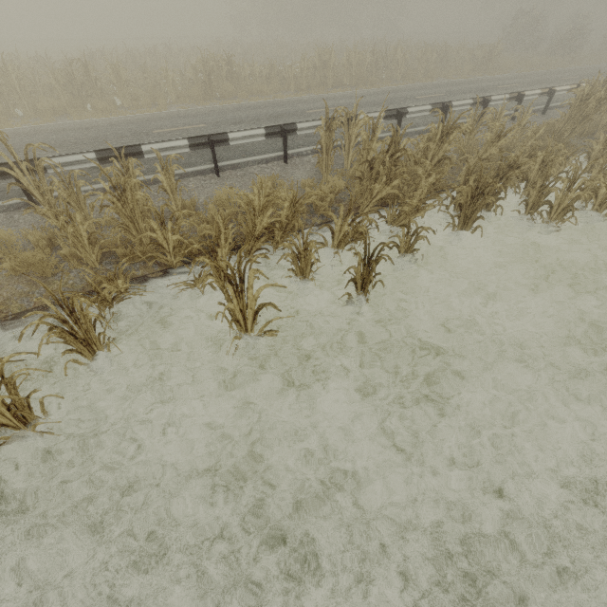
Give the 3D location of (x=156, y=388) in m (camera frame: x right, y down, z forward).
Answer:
(-2.10, 1.21, 4.31)

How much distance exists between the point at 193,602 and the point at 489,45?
31925 mm

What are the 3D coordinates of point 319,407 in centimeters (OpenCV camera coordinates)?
(21, 141, 413)

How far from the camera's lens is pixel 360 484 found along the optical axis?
11.3 ft

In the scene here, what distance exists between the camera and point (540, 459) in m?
3.64

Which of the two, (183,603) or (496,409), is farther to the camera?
(496,409)

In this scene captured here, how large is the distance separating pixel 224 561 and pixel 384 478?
1856 millimetres

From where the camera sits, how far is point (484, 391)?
4301 millimetres

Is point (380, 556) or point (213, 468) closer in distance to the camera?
point (380, 556)

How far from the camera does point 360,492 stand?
11.1 ft

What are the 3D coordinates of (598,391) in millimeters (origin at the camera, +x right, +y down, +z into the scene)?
(4183, 1242, 4297)

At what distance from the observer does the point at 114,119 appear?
11.5 m

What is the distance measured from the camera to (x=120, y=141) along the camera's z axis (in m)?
9.29

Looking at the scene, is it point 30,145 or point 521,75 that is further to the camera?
point 521,75

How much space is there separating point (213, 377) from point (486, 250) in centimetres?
638

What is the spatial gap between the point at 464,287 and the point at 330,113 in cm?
959

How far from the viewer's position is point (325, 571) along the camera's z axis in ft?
9.55

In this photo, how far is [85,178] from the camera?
7.41m

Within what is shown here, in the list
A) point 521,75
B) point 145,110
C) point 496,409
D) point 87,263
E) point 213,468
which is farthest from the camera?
point 521,75

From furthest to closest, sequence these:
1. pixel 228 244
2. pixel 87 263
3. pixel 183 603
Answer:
pixel 87 263 > pixel 228 244 > pixel 183 603

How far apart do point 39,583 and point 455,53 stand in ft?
107

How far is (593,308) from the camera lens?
217 inches

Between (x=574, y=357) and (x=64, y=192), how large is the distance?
8.73m
